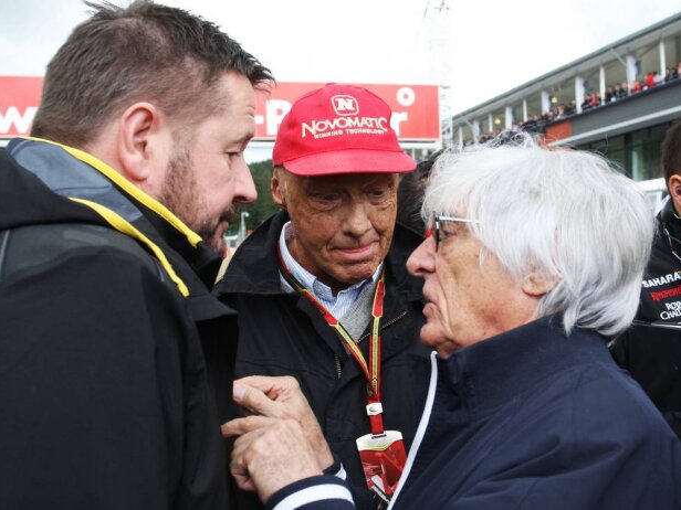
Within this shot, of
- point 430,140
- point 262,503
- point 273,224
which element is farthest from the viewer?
point 430,140

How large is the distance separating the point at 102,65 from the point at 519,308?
3.94ft

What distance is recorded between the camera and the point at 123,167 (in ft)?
4.49

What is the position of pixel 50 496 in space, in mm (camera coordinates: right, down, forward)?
(-429, 358, 906)

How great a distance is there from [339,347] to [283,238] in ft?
2.26

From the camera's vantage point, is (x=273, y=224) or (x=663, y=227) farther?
(x=663, y=227)

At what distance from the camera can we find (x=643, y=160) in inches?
1125

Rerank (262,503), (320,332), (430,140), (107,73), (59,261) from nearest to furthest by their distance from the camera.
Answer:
(59,261) < (107,73) < (262,503) < (320,332) < (430,140)

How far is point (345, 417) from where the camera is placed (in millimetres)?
2221

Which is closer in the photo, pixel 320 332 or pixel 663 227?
pixel 320 332

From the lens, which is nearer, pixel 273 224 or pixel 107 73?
pixel 107 73

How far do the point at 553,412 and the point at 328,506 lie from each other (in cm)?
56

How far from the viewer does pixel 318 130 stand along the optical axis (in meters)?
2.52

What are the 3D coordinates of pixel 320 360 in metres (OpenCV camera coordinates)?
(-0.08, 0.40, 2.34)

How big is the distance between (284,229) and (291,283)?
39cm

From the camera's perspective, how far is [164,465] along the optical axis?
101 cm

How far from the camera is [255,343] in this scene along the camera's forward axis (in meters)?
2.35

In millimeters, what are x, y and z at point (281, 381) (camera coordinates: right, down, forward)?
(-187, 400, 1937)

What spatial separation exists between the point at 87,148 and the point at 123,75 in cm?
19

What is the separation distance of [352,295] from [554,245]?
1.17 meters

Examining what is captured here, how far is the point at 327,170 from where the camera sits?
2436 millimetres

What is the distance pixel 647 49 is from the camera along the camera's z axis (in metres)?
30.7

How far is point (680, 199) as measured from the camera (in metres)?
3.34
